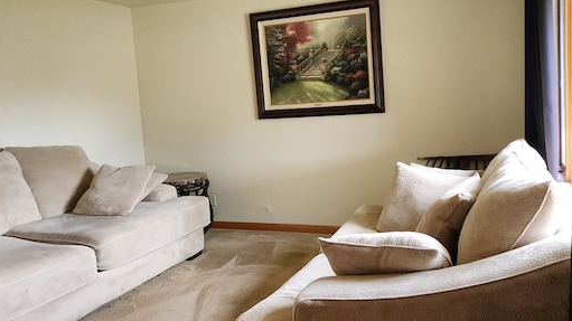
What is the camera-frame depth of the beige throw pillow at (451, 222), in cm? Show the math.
Opposite edges: (477, 172), (449, 255)
Real size across the view ≈ 31.6 cm
Size in pixels = √((477 − 449)² + (255 − 172)²) = 88 px
Focal length ≈ 460 px
Distance = focal length × real size / size in pixels = 460 × 31.6 / 88 = 165.2 cm
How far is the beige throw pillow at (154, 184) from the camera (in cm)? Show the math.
Opposite edges: (141, 200), (167, 174)
Real size across the view ≈ 28.4 cm
Size in pixels = √((167 − 141)² + (200 − 174)²) = 37 px
Distance = focal length × real size / size in pixels = 460 × 28.4 / 37 = 353.1 cm
